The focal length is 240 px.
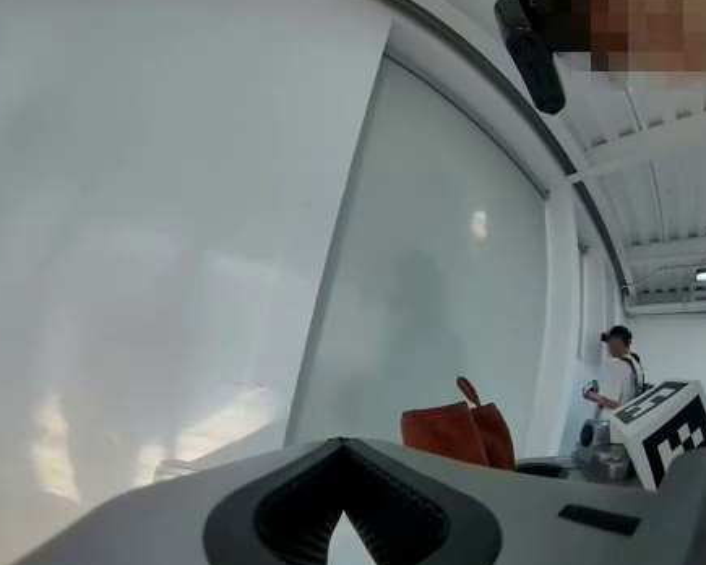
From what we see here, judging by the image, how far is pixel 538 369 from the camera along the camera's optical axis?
4.299ft

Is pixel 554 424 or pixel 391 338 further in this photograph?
pixel 554 424

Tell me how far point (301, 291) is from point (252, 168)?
0.966 feet

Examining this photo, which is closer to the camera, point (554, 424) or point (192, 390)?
point (192, 390)

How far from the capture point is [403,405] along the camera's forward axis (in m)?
0.762

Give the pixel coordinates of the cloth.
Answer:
[456,434]

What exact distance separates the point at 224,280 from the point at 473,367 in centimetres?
100.7

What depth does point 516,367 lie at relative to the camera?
1167mm

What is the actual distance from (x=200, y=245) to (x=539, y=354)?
1.834 meters

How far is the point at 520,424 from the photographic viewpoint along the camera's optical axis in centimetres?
115.5

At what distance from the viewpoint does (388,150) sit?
36.29 inches

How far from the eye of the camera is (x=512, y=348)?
3.790ft

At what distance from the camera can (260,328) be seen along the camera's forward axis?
453mm

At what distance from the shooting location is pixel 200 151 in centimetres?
45.3

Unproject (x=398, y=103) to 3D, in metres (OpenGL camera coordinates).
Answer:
(0.211, 0.823, -1.018)

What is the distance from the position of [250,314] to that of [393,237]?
0.568 metres

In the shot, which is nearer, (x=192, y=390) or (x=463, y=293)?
(x=192, y=390)

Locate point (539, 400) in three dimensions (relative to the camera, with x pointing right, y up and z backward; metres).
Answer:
(1.233, -0.716, -1.270)
